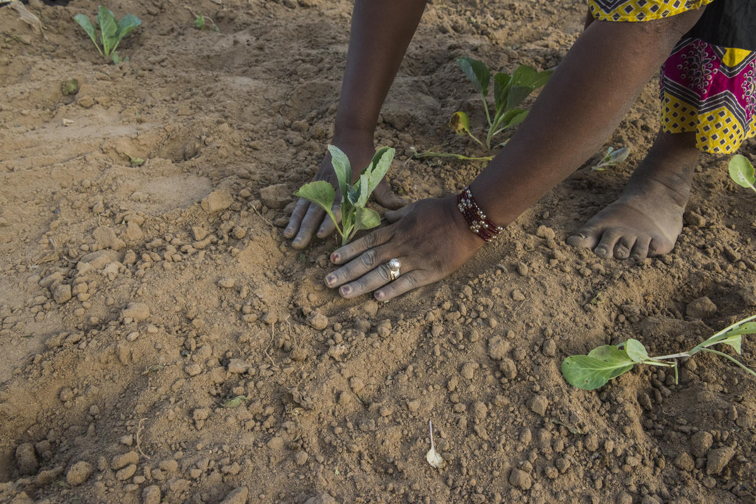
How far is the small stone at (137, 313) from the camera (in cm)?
74.8
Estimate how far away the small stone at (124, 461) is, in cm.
65.0
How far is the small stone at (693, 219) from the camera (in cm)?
89.7
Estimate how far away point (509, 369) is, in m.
0.730
